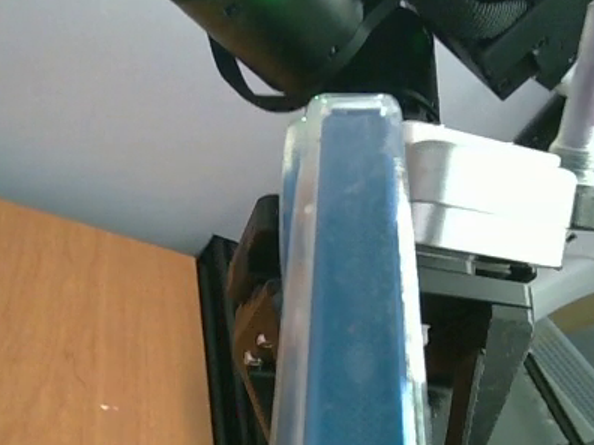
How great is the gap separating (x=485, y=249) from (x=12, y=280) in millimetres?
488

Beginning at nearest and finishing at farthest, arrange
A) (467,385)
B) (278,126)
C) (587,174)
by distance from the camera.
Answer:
1. (587,174)
2. (467,385)
3. (278,126)

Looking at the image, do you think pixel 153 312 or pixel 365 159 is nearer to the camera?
pixel 365 159

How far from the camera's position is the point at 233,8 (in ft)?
0.621

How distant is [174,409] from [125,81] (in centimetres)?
31.7

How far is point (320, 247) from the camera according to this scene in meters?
0.073

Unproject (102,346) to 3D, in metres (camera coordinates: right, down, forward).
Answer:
(-0.169, 0.109, 0.517)

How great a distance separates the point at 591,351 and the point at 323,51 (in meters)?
1.353

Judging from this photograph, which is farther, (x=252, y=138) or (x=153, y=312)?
(x=252, y=138)

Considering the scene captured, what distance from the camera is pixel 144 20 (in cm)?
56.4

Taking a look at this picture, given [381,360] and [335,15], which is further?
[335,15]

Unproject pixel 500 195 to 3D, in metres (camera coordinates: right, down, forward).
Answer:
(0.046, -0.006, 0.131)

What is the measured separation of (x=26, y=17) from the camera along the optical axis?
54.5 centimetres

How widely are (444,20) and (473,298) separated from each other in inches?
3.90

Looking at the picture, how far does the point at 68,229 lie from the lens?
60.9cm

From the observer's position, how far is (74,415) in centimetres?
45.1

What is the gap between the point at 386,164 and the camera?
83 mm

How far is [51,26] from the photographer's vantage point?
55.3 cm

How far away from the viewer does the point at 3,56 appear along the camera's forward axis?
0.560 meters

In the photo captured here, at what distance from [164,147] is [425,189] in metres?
0.541

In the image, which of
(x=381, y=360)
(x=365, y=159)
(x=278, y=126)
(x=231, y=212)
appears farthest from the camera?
(x=231, y=212)

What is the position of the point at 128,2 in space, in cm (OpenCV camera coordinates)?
(-15.0, -19.6, 55.4)

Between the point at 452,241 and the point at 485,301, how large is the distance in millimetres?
59
